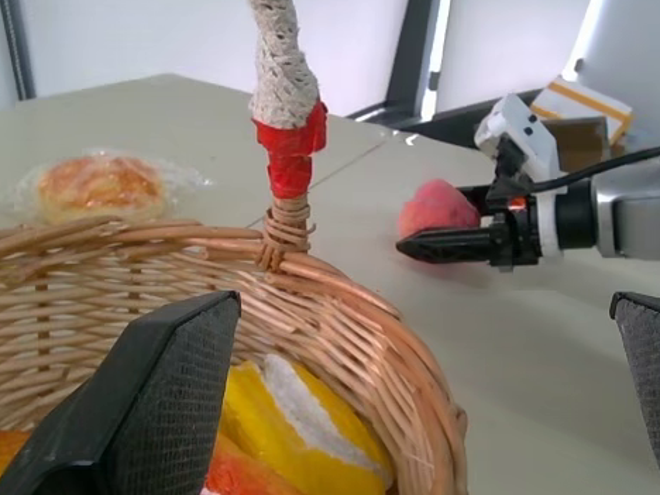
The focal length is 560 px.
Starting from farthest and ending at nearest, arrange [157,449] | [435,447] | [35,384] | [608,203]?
[608,203], [35,384], [435,447], [157,449]

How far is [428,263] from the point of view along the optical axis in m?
0.393

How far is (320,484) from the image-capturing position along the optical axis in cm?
18.4

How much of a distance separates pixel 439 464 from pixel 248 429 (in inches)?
3.10

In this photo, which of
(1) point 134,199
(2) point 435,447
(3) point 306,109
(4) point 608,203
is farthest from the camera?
(1) point 134,199

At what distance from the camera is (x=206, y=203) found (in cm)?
48.8

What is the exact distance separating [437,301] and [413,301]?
0.017 meters

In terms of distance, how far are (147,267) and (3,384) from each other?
7.2 cm

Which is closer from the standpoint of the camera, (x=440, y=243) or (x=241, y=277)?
(x=241, y=277)

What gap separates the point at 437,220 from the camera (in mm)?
394

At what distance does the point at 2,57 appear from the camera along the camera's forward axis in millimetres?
865

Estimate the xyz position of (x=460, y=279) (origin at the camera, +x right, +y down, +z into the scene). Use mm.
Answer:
(98, 25, 415)

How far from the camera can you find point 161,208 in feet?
1.471

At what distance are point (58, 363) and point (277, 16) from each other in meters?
0.168

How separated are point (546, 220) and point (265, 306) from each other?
0.200 metres

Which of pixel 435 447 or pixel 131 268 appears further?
pixel 131 268

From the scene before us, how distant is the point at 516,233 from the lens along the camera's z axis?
355 mm

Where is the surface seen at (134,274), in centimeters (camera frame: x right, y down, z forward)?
(-7.8, 1.1, 23.1)

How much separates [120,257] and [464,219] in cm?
24.8

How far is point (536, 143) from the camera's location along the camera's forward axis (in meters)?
0.355

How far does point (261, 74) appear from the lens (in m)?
0.176

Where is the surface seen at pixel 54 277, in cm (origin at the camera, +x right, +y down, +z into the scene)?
(-10.5, 1.2, 22.1)

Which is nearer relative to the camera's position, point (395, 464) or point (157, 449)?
point (157, 449)
